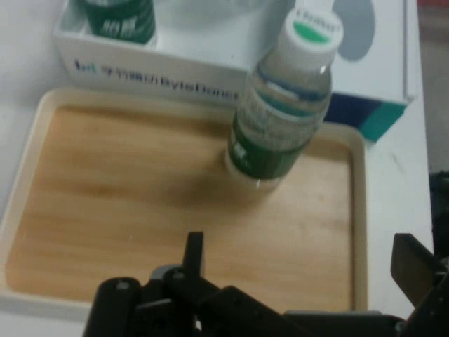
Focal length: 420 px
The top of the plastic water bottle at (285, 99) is 0.190 m above the table.
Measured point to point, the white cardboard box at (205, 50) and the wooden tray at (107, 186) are 0.175 m apart.
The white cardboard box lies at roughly 0.443 m from the camera.
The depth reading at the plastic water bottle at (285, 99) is 0.257 m.
